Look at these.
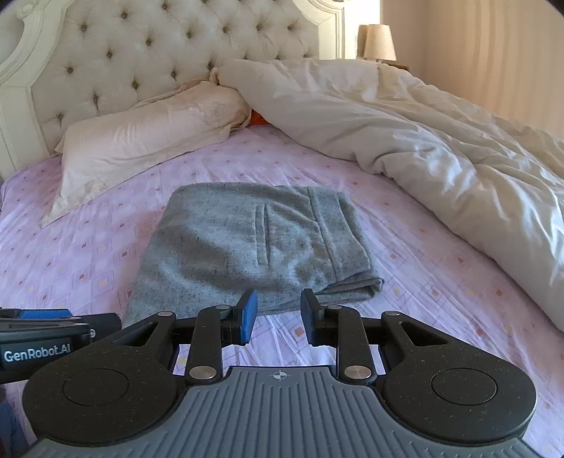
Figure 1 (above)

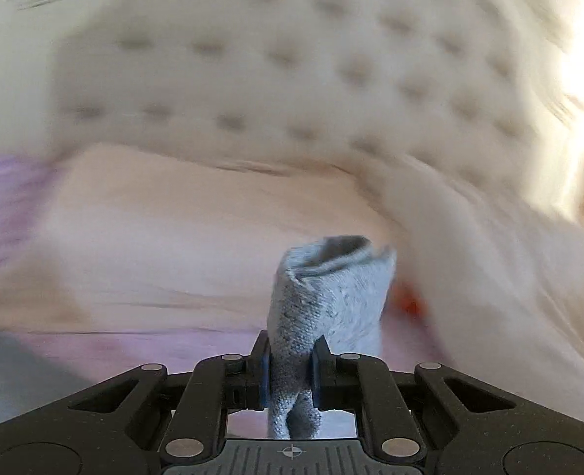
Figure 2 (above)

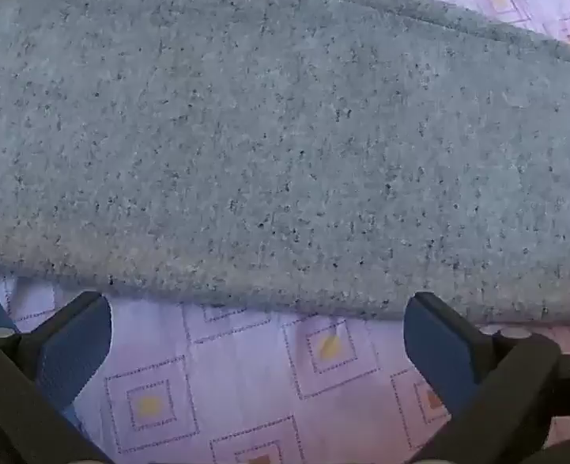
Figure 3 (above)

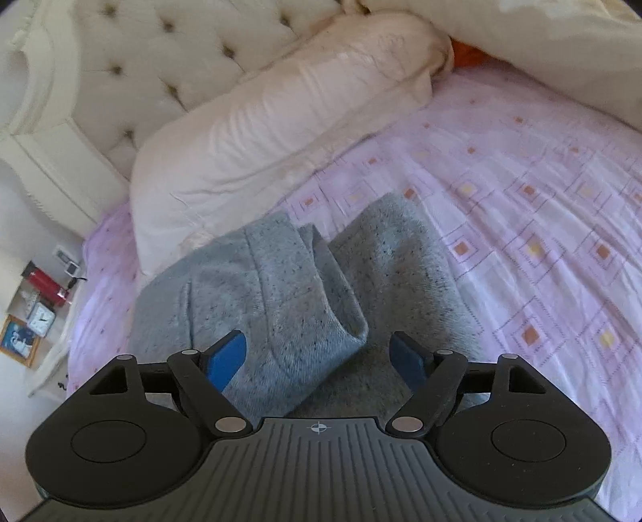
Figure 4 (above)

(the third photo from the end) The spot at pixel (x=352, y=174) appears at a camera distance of 82.1 centimetres.
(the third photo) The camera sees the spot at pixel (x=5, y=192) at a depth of 30.6 centimetres.
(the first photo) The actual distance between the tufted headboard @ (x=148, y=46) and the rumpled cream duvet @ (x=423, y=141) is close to 101.6 centimetres.
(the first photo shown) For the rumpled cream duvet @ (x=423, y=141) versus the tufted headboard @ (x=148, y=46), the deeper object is the tufted headboard.
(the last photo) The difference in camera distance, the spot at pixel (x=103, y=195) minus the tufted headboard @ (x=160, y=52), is 19.1 centimetres.
